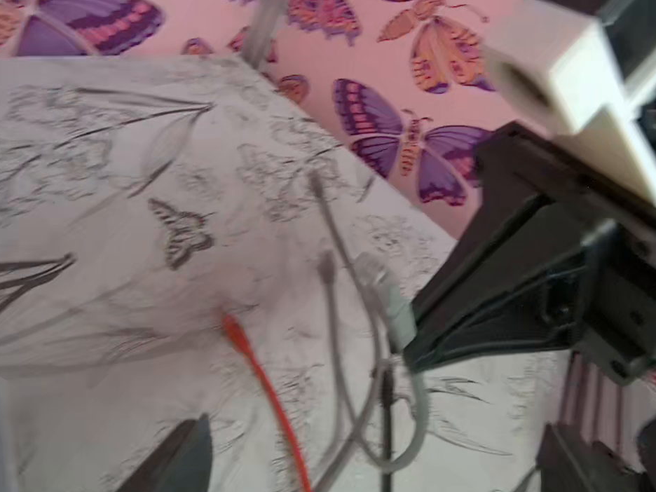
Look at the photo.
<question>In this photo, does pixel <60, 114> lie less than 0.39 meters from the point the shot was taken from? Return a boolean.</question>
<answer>false</answer>
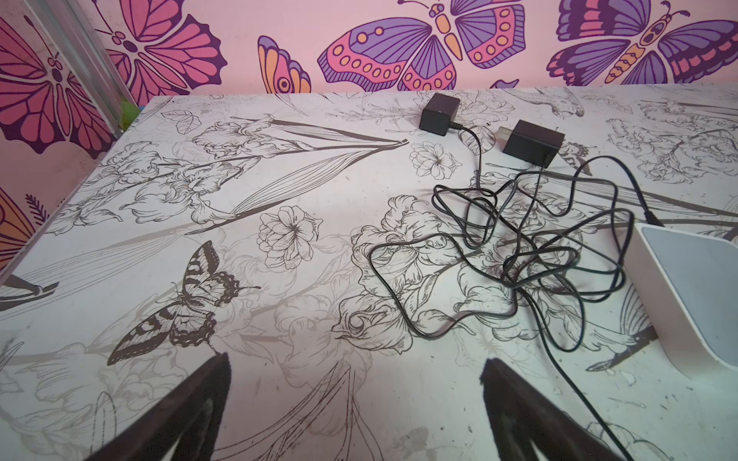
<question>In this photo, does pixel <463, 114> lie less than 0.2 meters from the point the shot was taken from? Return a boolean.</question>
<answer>false</answer>
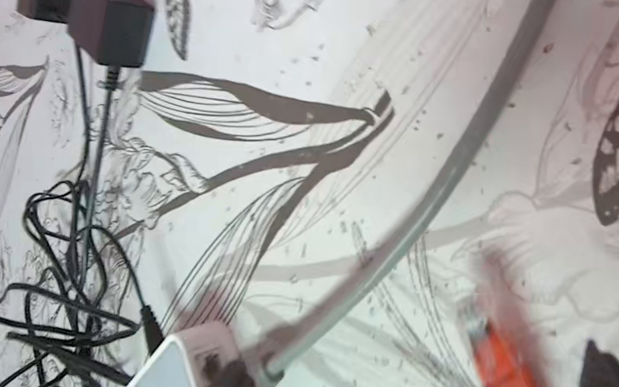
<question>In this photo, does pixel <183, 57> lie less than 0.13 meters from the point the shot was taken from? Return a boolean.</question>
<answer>false</answer>
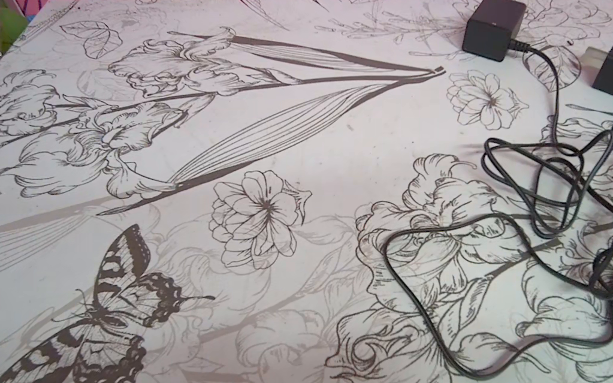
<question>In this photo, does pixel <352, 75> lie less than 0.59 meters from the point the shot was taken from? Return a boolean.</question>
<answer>true</answer>
